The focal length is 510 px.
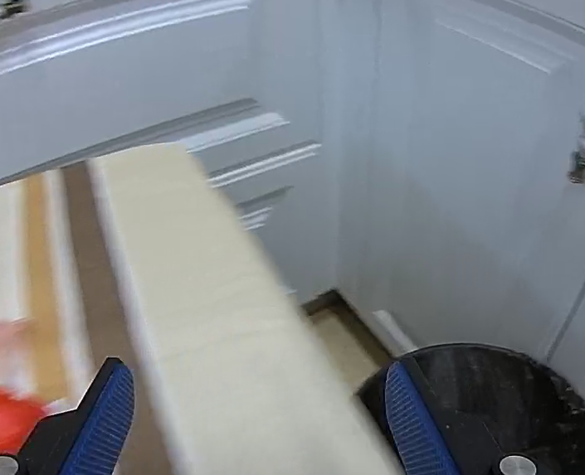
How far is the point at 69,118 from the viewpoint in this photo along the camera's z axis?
496 mm

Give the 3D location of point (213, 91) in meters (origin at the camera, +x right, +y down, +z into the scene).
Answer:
(-0.091, -0.171, 0.577)

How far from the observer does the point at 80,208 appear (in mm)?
337

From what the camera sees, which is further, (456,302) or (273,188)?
(273,188)

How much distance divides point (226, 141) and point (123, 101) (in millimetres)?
149

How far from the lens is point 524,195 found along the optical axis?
45.6 cm

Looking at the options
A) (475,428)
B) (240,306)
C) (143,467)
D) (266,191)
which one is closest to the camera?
(475,428)

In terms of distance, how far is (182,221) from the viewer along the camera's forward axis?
32.3cm

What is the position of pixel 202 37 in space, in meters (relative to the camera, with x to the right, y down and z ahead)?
(-0.097, -0.221, 0.528)

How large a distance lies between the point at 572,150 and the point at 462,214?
0.588 ft

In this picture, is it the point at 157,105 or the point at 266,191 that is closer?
the point at 157,105

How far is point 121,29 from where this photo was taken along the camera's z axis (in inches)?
18.65

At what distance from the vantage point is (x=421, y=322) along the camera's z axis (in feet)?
2.327

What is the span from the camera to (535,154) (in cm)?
42.6

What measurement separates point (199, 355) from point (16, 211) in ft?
0.655

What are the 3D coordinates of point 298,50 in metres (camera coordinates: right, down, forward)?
(0.009, -0.231, 0.605)

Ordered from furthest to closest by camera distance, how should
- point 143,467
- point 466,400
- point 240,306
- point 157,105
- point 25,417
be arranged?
point 157,105 > point 466,400 > point 240,306 > point 143,467 > point 25,417

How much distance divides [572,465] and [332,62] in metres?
0.556

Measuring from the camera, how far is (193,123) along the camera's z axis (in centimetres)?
58.9

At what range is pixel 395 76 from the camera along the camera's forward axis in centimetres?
57.1

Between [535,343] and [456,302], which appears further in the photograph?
[456,302]

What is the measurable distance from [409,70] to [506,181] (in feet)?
0.553

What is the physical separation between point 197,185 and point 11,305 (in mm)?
153
